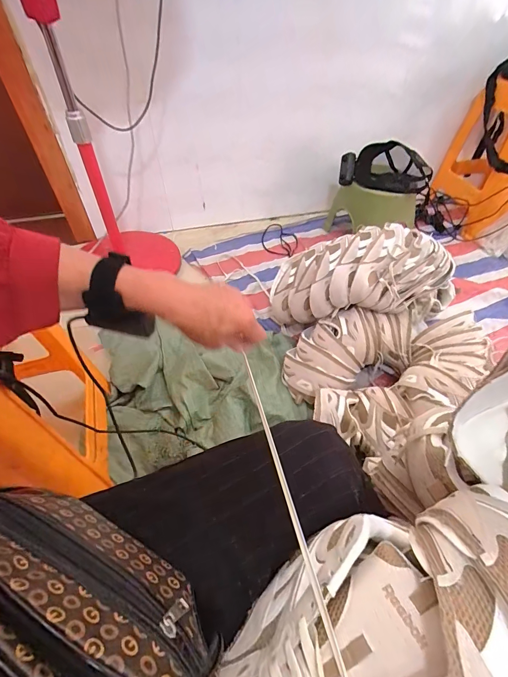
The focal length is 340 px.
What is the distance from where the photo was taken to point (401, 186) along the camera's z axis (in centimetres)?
116.9

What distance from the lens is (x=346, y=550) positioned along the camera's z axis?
0.263 m

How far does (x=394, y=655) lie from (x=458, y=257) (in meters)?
1.394

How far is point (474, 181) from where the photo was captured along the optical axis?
60.97 inches

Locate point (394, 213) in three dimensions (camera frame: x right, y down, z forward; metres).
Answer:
(0.528, -0.471, 1.265)

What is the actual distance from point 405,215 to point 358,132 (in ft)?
1.155

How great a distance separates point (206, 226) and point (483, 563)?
5.443 ft

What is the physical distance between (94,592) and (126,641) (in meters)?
0.040

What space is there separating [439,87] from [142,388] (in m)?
1.390

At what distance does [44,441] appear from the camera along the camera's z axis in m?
0.500

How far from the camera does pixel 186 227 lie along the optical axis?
5.466 feet

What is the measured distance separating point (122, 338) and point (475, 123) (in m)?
1.563

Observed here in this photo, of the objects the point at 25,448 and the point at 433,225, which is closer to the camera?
the point at 25,448

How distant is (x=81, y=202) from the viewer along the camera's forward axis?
1597 millimetres

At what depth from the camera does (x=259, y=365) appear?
88.7 centimetres

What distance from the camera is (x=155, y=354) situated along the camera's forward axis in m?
0.956

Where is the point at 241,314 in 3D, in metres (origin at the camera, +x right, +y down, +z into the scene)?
(-0.013, -0.025, 0.358)

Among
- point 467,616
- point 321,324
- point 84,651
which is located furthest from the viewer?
point 321,324

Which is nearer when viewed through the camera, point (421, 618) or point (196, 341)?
point (421, 618)

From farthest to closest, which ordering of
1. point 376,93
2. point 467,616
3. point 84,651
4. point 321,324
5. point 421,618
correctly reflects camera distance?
point 376,93 → point 321,324 → point 421,618 → point 467,616 → point 84,651

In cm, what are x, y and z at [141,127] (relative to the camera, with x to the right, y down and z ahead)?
(-41.1, -76.9, 122.7)

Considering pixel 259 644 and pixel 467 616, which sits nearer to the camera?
pixel 467 616

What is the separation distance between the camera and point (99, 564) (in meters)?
0.236
